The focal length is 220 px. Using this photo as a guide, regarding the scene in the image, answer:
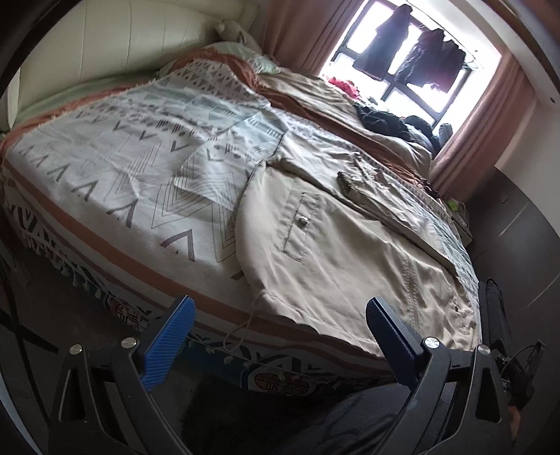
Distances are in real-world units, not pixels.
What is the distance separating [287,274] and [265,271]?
3.8cm

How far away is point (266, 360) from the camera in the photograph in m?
0.26

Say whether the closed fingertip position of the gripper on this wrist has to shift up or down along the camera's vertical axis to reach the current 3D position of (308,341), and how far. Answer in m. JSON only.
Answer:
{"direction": "down", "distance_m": 0.074}

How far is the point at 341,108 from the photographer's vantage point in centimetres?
123.6

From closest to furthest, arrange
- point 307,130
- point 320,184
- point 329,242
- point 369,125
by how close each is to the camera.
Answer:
point 329,242, point 320,184, point 307,130, point 369,125

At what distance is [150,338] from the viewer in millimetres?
66

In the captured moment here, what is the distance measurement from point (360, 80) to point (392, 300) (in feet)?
8.42

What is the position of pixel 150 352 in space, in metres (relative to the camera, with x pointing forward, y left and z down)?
(0.060, 0.046, 0.041)

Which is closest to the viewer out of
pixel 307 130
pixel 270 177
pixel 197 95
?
pixel 270 177

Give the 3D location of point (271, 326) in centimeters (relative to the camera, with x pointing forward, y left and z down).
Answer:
(20.1, 0.6, 8.7)

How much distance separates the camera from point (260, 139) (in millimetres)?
515

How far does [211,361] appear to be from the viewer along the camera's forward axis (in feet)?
1.01

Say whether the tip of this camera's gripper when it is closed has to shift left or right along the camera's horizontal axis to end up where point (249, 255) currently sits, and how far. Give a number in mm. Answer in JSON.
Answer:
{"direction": "left", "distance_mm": 27}

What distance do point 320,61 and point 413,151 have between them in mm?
942

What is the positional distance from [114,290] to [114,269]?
0.04 m

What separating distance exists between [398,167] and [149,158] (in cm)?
115.4

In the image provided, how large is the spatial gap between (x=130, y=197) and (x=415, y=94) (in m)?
2.94

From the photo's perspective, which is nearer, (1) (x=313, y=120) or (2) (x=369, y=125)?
(1) (x=313, y=120)

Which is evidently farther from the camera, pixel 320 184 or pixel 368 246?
pixel 320 184

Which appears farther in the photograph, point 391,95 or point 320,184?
point 391,95

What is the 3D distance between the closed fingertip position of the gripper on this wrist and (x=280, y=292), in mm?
77

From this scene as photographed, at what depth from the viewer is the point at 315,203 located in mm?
375

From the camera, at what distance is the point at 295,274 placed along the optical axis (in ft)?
0.80

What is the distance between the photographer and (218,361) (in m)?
0.30

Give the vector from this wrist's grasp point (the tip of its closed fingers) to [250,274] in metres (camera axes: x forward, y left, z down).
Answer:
(0.065, 0.025, -0.001)

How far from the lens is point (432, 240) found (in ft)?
1.98

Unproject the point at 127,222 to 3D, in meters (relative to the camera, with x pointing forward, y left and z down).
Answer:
(0.190, 0.161, -0.017)
